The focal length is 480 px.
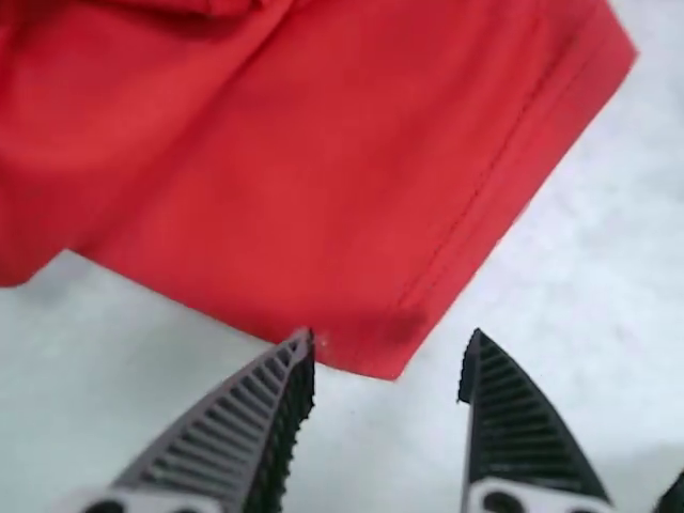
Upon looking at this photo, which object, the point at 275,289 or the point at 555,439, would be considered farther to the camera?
the point at 275,289

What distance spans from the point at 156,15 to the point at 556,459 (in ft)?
0.386

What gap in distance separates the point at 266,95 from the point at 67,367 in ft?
0.322

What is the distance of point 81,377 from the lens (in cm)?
14.4

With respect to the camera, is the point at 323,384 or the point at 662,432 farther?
the point at 662,432

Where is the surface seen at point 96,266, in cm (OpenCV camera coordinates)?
(-6.6, 0.3, 13.0)

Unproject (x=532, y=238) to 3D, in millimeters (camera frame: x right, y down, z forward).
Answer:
(55, -5, 139)

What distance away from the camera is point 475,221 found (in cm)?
13.3

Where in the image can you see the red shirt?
[322, 160]

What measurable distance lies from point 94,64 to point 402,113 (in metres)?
0.070

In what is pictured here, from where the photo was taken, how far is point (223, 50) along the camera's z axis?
0.109 meters

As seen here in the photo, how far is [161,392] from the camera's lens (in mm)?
149

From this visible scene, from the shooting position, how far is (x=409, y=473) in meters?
0.176

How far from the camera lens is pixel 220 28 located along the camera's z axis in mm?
107

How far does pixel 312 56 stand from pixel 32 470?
15.7 centimetres

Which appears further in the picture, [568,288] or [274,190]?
[568,288]

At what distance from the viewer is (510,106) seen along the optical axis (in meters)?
0.122

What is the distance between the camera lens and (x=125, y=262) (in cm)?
12.9
